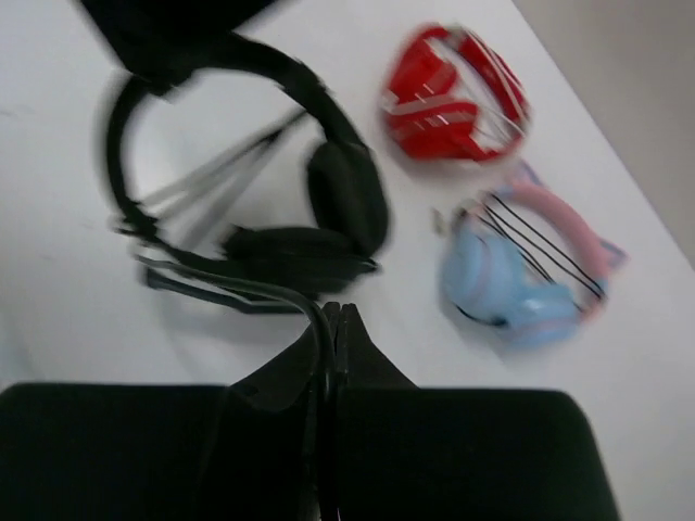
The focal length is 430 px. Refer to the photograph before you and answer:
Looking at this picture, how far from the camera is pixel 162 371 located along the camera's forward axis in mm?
352

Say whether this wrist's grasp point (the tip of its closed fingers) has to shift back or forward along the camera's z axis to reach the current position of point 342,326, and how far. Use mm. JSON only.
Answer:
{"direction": "back", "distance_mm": 32}

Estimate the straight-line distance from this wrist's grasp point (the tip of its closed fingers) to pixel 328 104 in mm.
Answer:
190

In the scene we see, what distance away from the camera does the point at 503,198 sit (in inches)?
18.82

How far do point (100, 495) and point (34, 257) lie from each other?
0.402m

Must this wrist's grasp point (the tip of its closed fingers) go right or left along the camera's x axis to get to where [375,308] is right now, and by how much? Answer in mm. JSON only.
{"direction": "right", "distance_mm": 24}

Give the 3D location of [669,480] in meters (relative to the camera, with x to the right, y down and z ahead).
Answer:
(0.352, 0.251, 0.475)

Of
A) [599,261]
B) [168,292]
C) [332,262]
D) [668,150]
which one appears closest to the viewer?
[332,262]

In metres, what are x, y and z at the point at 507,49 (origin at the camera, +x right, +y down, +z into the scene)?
(0.204, -0.283, 0.574)

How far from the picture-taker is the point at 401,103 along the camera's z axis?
1.412 ft

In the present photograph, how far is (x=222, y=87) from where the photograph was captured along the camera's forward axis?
1.421ft

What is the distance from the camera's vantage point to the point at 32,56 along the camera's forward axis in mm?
385

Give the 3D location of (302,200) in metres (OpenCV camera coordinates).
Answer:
(-0.055, -0.057, 0.428)

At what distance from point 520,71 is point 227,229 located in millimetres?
444

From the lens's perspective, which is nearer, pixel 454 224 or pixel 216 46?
pixel 216 46

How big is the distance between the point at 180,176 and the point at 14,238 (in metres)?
0.140

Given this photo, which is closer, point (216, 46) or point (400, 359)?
point (216, 46)

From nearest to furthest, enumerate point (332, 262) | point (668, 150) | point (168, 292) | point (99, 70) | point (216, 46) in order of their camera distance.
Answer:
point (216, 46) → point (332, 262) → point (168, 292) → point (99, 70) → point (668, 150)

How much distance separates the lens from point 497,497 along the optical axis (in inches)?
1.13

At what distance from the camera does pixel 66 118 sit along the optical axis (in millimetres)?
380

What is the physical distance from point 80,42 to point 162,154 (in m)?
0.134

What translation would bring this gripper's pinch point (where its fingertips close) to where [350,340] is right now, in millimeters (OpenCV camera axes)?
(4, 1, -44)

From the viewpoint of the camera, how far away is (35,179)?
1.181 feet

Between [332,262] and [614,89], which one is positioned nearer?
[332,262]

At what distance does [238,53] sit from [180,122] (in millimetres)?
175

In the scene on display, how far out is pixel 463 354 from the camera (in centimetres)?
43.8

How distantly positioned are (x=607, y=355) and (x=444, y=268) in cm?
22.8
